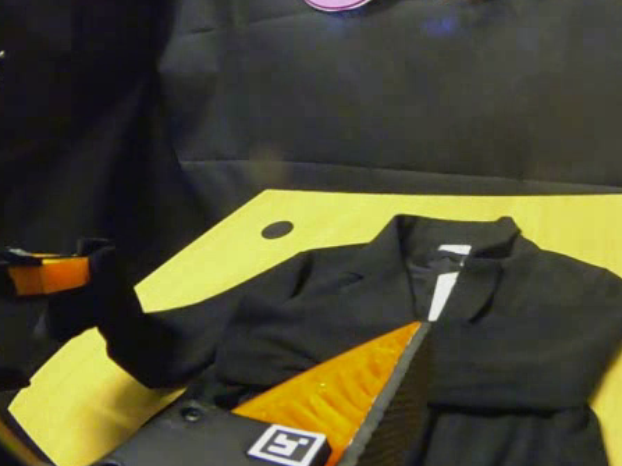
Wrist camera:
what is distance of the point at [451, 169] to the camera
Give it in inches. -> around 31.9 in
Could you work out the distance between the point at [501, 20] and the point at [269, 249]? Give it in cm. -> around 54.1 cm
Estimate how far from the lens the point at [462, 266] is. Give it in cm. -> around 47.5 cm
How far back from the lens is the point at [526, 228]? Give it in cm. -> around 52.1 cm
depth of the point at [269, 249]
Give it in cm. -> around 66.8 cm
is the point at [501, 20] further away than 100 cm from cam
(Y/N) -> N
